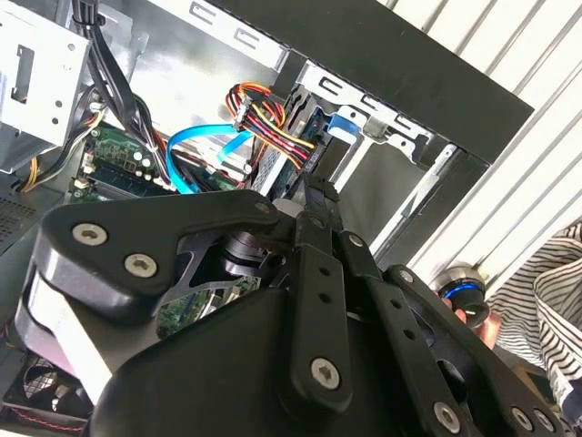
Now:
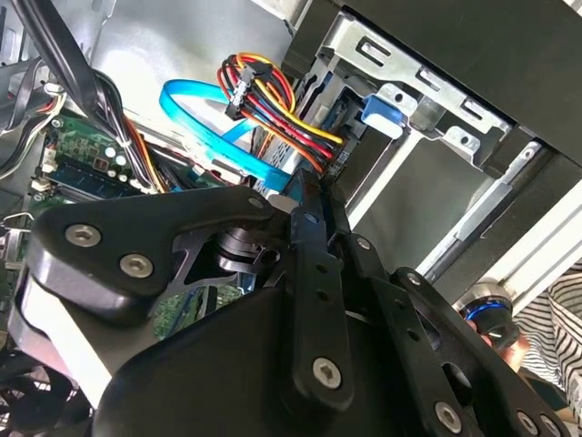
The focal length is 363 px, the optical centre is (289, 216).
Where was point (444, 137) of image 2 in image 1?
[388, 142]
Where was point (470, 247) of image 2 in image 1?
[412, 221]
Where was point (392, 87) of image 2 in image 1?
[347, 108]
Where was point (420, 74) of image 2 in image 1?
[364, 99]
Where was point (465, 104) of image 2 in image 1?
[397, 119]
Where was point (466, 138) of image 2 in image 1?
[404, 142]
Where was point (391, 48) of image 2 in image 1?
[342, 84]
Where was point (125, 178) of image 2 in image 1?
[149, 177]
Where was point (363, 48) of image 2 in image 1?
[323, 84]
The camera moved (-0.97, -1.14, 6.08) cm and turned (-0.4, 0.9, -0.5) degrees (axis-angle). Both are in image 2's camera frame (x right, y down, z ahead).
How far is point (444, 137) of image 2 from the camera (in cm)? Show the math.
Same point in image 1: (388, 142)
Lens distortion: small
Without the rotation = (388, 142) rotated by (0.4, -0.9, 0.5) degrees = (383, 141)
Parallax in x = 383 − 444 = -61 px
Pixels from centre = 383 − 289 = 94 px
Depth = (focal length × move right − pixels from centre × move ahead) / parallax = (363 × (-0.97) − 94 × 6.08) / (-61) = (-352.11 − 571.52) / (-61) = -923.63 / (-61) = 15.1 cm
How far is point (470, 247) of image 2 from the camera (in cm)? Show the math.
Same point in image 1: (412, 221)
Lens distortion: small
Without the rotation = (412, 221) rotated by (0.4, -0.9, 0.5) degrees = (406, 219)
Parallax in x = 406 − 470 = -64 px
Pixels from centre = 406 − 289 = 117 px
Depth = (focal length × move right − pixels from centre × move ahead) / parallax = (363 × (-0.97) − 117 × 6.08) / (-64) = (-352.11 − 711.36) / (-64) = -1063.47 / (-64) = 16.6 cm
